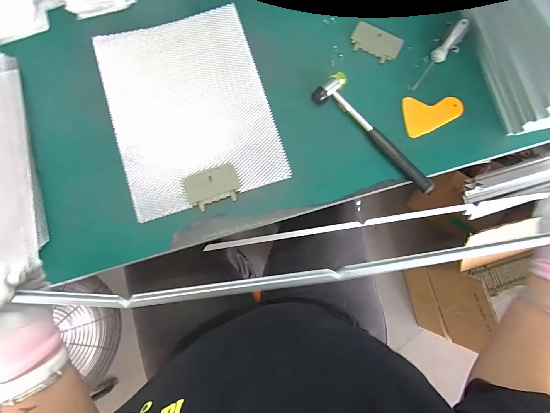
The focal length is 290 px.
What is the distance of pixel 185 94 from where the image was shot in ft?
1.582

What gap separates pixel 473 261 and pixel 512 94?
0.495 meters

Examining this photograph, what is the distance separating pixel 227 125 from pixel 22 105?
0.329 m

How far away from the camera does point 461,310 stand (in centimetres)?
82.7

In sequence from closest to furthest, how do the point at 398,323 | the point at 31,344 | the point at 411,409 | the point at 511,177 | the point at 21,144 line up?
the point at 411,409 → the point at 31,344 → the point at 21,144 → the point at 511,177 → the point at 398,323

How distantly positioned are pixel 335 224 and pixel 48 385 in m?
0.507

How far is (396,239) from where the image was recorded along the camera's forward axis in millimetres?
1179

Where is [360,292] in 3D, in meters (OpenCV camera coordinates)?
(0.168, 0.168, 0.561)

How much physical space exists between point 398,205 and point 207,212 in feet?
3.183

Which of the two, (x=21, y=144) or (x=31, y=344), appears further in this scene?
(x=21, y=144)

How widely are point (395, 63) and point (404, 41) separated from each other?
0.046 metres

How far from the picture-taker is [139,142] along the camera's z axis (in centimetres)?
46.1

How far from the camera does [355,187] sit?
46.8 cm

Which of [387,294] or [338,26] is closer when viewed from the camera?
[338,26]

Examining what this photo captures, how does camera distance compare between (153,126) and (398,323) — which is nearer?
(153,126)

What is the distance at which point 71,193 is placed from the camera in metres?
0.454

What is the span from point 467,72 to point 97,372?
4.216 feet

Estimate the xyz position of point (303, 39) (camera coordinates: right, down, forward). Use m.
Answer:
(0.050, -0.297, 0.513)

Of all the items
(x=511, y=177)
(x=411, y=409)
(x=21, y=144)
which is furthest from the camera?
(x=511, y=177)

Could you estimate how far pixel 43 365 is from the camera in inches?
12.50

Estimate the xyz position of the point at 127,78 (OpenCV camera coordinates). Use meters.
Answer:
(-0.244, -0.210, 0.474)

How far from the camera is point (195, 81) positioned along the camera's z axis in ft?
1.597

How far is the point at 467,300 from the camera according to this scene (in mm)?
786
